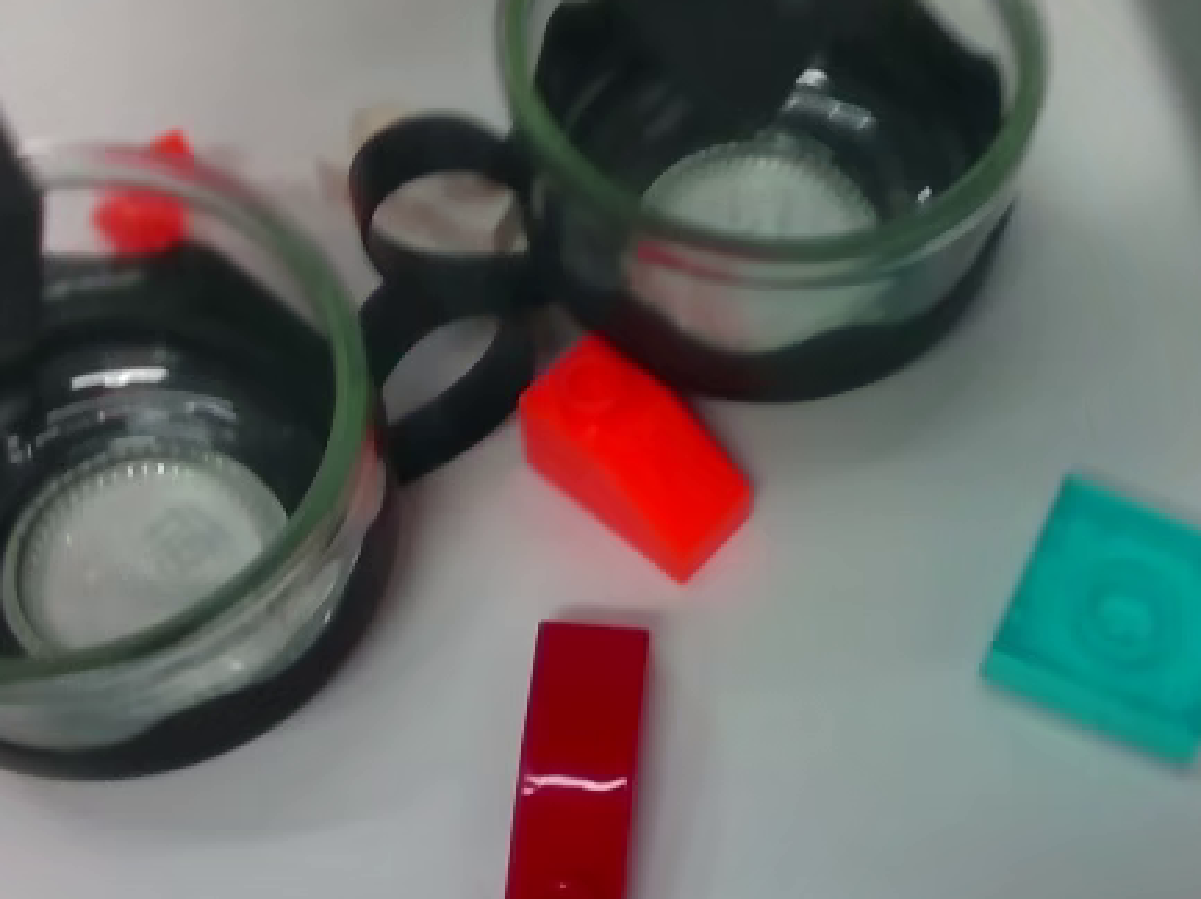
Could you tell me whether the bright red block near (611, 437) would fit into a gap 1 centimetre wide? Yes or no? No
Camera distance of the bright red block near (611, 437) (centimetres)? 24 centimetres
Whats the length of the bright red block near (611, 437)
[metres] 0.03 metres
